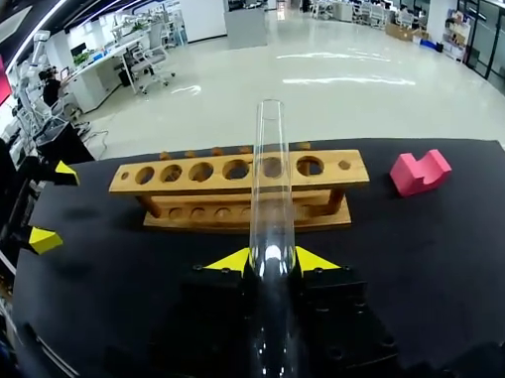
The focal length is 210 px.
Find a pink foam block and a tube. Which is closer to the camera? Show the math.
Pink foam block: at (414, 176), depth ~ 21.2 cm
Tube: at (275, 339), depth ~ 7.2 cm
Comparison: 7.2 < 21.2
Closer to the camera: tube
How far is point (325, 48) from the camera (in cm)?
307.6
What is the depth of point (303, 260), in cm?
9.4
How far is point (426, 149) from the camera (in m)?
0.29
